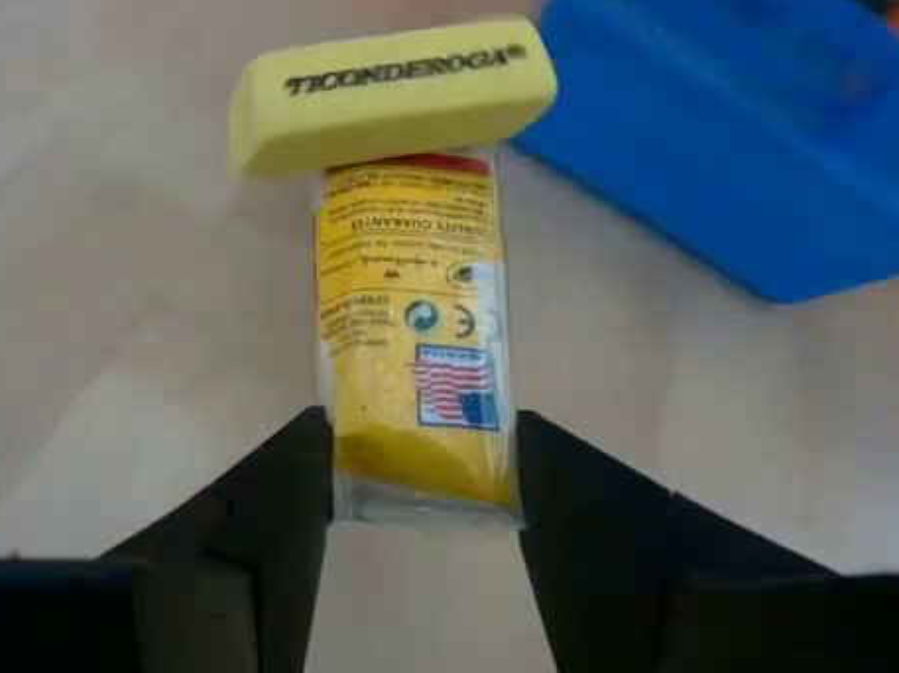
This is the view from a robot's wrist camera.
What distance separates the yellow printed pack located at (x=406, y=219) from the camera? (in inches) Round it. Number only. 5
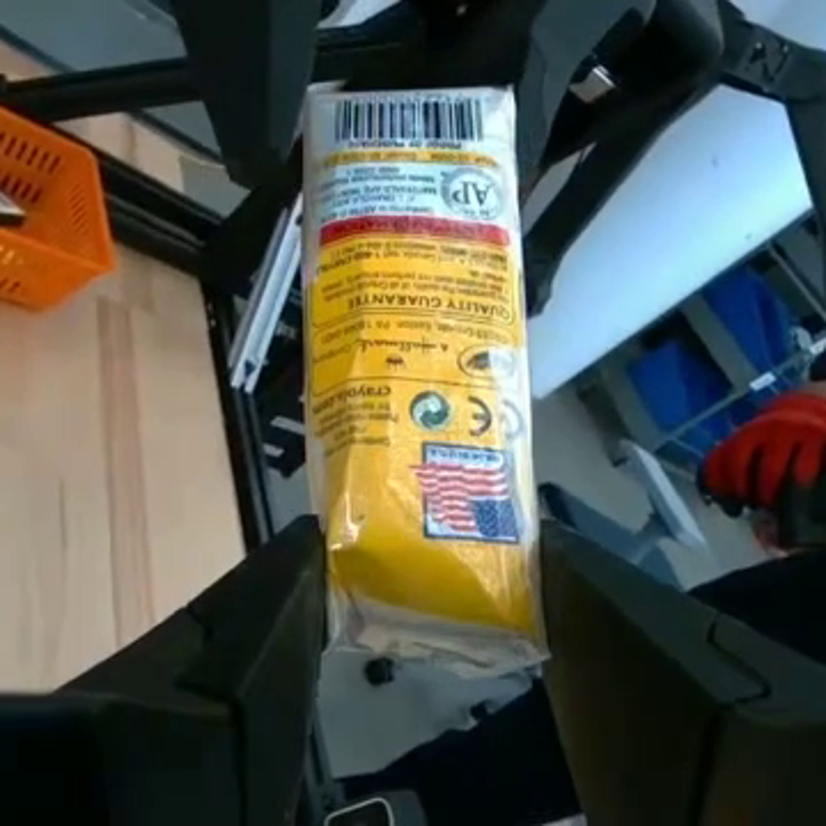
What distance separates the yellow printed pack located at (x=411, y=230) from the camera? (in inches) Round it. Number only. 5
